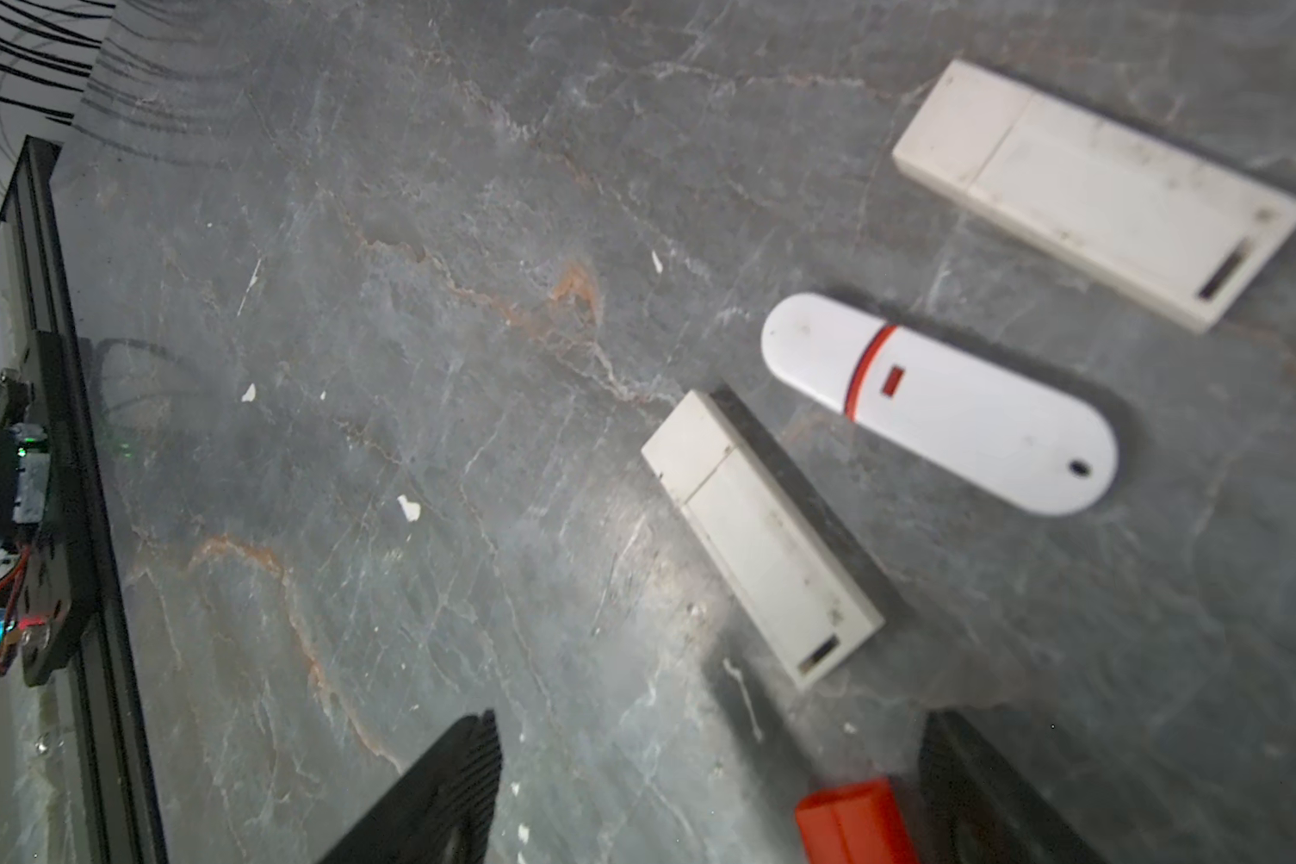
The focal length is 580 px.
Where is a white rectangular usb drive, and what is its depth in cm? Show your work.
Location: (810, 611)
Edge pixels: (664, 422), (845, 657)
Apparent span = sqrt((845 - 664)^2 + (657 - 422)^2) = 297 px
Real span: about 5.5 cm
Distance = focal length * real span / apparent span = 580 * 5.5 / 297 = 10.7 cm
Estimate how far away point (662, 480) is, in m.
0.122
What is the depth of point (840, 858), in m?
0.096
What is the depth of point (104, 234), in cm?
34.9
